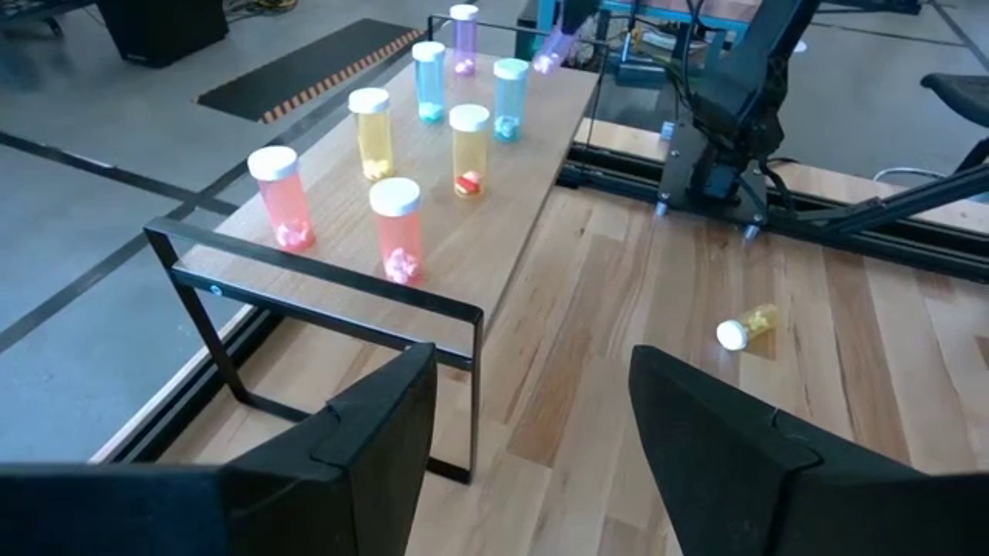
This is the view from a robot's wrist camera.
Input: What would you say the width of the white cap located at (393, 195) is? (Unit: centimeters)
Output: Approximately 2.6 cm.
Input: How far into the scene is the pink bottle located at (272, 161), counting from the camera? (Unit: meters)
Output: It's about 0.280 m away.
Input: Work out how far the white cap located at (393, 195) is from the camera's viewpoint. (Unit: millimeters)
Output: Depth: 262 mm.
